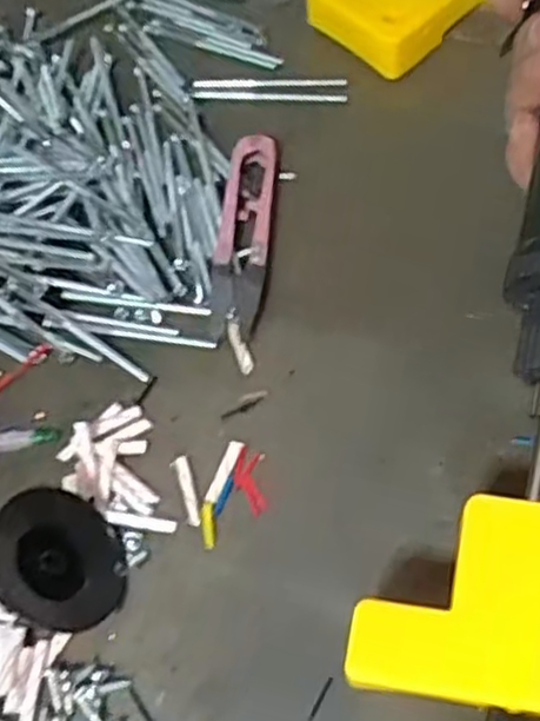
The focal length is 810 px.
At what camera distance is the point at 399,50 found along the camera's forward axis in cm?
37.0

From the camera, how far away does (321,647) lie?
266 mm

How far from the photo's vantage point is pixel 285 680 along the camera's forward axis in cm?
26.3

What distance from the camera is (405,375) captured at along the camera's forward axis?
1.017 feet

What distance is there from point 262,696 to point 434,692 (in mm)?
69

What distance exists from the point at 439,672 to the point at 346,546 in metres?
0.068

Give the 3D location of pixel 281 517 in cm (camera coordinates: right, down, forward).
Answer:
(0.5, 5.6, 28.8)

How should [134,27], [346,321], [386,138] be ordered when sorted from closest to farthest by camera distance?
[346,321]
[386,138]
[134,27]

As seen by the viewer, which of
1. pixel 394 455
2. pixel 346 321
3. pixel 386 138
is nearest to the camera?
pixel 394 455

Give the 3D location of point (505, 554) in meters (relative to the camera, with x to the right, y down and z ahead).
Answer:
(0.069, 0.057, 0.228)

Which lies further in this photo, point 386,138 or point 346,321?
point 386,138

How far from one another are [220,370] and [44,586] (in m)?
0.102

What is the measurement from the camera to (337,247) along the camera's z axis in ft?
1.129

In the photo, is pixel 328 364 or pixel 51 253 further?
pixel 51 253

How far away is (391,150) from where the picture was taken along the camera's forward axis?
364mm

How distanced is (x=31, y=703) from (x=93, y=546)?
5.3cm

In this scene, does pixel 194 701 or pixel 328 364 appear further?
pixel 328 364

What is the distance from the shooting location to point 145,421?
0.319m

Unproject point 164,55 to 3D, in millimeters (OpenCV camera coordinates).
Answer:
(-49, -146, 412)

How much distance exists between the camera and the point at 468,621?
221 mm

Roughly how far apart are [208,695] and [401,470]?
0.329ft

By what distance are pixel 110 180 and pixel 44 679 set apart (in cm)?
20.4

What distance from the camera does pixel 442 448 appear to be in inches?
11.44
